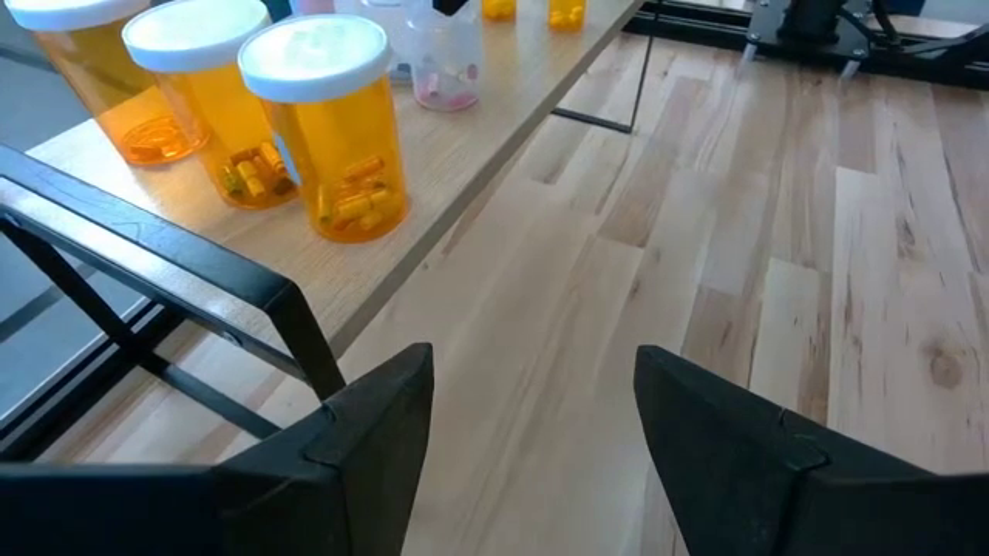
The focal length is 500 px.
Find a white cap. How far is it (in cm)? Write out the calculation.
Position in the image: (317, 56)
Endpoints: (240, 64), (389, 52)
Size in pixels = √((389 − 240)² + (64 − 52)²) = 149 px
Actual size ≈ 4.2 cm
Depth = focal length × actual size ÷ size in pixels = 500 × 4.2 ÷ 149 = 14.1 cm
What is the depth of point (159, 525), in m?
0.035
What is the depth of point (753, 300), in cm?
35.2
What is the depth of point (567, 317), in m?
0.346
